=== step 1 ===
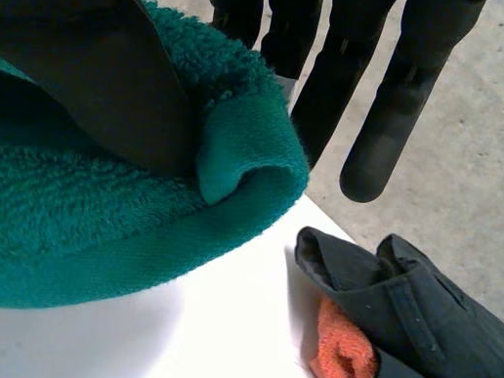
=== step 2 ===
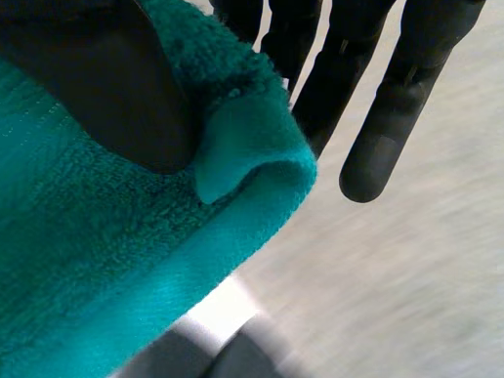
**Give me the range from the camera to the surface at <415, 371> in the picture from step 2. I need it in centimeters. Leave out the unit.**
60.7

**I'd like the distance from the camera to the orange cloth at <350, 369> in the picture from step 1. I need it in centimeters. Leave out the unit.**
26.5

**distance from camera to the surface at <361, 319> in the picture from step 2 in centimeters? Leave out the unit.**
60.5

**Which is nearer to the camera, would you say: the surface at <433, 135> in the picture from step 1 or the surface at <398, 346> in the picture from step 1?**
surface at <398, 346> in the picture from step 1

